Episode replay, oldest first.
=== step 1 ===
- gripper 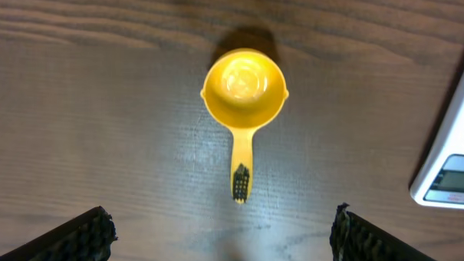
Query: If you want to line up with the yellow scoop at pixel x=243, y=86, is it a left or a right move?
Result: Right.
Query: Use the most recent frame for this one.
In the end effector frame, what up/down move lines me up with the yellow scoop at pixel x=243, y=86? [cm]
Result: Up 1.6 cm.
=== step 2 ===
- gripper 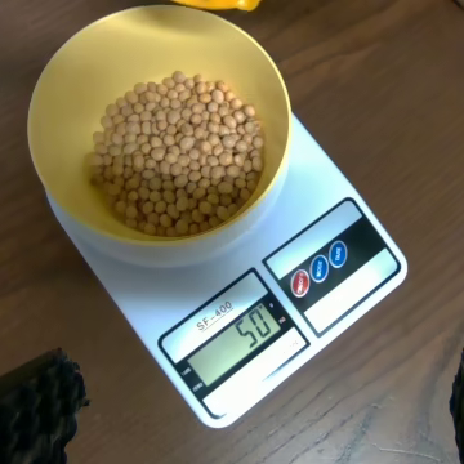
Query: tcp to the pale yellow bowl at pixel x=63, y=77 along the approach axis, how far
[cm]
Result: 13.5 cm.
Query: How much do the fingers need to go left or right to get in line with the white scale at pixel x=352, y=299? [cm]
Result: Right 4.8 cm.
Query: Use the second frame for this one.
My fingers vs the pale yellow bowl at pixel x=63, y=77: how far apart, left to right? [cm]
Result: Left 9.6 cm.
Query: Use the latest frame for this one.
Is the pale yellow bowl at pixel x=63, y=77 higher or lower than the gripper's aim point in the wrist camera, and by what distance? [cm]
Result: Up 5.2 cm.
